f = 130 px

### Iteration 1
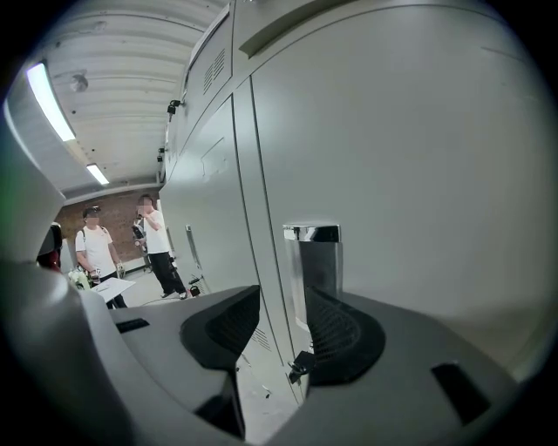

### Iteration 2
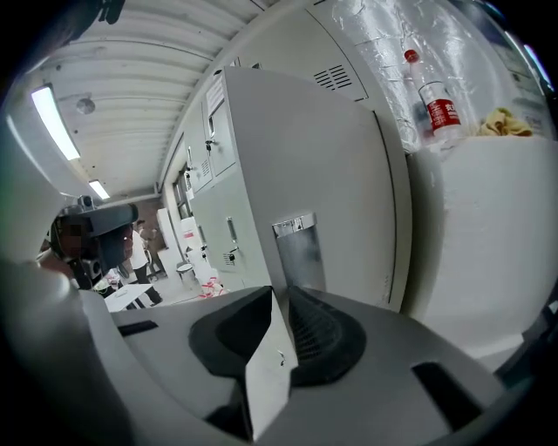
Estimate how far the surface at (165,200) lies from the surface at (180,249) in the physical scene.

About 158.8 cm, straight-line.

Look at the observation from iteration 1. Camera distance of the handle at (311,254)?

10.2 cm, roughly.

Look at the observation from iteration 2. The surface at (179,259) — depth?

305.1 cm or so.

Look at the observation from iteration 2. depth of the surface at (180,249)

Close to 335.8 cm.

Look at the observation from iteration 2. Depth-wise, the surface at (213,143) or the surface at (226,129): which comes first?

It looks like the surface at (226,129) is nearer.

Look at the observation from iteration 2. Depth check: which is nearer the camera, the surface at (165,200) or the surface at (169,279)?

I'd say the surface at (169,279).

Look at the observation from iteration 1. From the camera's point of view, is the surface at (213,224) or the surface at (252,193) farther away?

The surface at (213,224) is further.

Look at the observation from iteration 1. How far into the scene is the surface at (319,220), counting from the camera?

7.8 cm, roughly.

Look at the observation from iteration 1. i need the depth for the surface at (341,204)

Somewhere near 6.7 cm.

